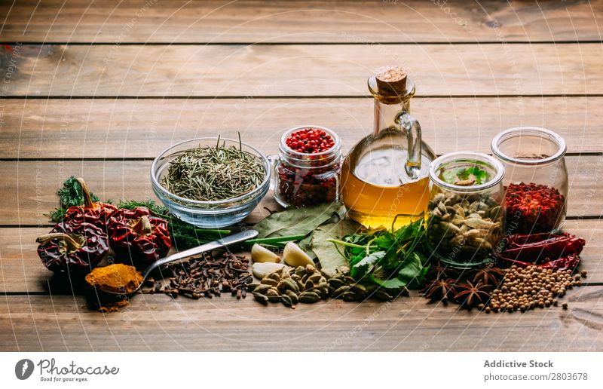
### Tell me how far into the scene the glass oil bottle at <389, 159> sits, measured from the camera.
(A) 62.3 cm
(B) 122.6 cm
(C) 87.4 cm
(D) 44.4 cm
B

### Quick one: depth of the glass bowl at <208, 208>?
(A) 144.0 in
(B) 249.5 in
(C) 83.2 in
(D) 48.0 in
D

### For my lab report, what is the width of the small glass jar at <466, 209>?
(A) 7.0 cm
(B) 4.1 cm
A

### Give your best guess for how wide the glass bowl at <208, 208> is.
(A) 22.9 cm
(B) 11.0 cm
B

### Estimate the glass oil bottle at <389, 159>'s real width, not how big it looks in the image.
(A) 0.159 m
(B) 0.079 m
B

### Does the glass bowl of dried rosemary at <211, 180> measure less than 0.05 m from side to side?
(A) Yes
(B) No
B

